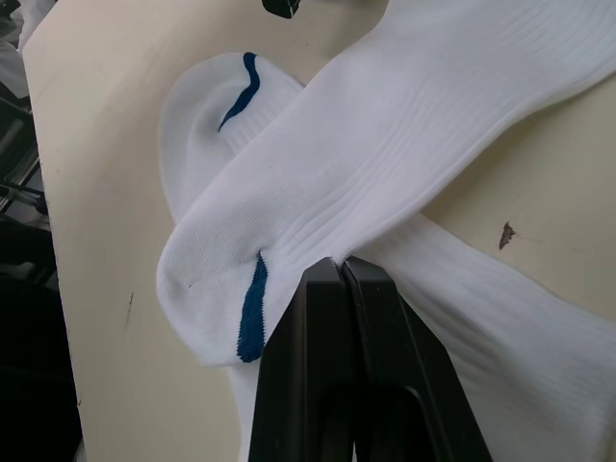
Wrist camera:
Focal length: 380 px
<question>What's the straight distance from pixel column 192, row 81 over to pixel column 189, row 119? Report lengths in cm. Return JSON.</question>
<answer>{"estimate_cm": 3}</answer>
<question>How far apart are pixel column 496, row 259 and pixel column 210, row 338 in real space, point to point? Report lengths in cm. Return JSON.</question>
<answer>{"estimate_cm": 8}</answer>
<question>Estimate the camera's range to pixel column 192, row 81. Report lengths in cm. Return JSON.</question>
<answer>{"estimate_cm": 20}</answer>
<question>Give me the depth of pixel column 496, row 259. Report lengths in cm. Return JSON.</question>
<answer>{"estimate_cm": 10}</answer>
